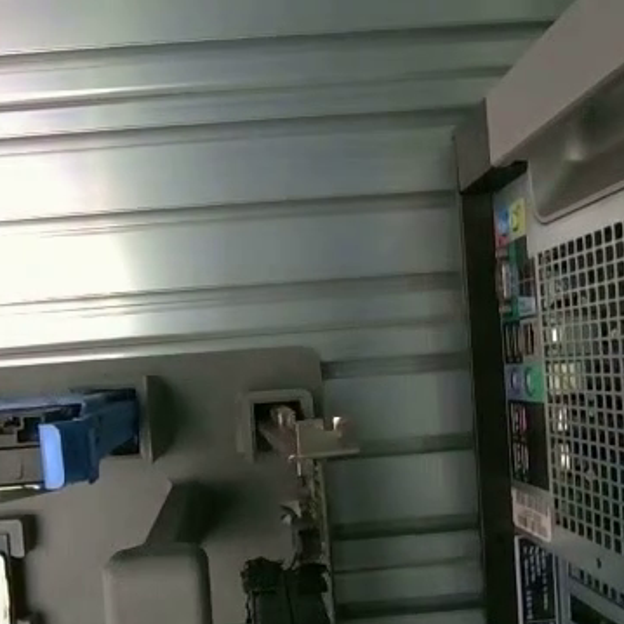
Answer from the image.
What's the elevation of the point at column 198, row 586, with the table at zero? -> roughly 14.5 cm
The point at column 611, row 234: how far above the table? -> roughly 10.7 cm
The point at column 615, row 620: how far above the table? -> roughly 6.4 cm
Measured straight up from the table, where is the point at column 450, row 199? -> roughly 0.0 cm
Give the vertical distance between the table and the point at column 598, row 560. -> roughly 8.8 cm
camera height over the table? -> roughly 33.3 cm
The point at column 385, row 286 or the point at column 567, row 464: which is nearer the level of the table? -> the point at column 385, row 286
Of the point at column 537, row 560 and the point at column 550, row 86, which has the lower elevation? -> the point at column 537, row 560
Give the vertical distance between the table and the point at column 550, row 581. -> roughly 1.7 cm
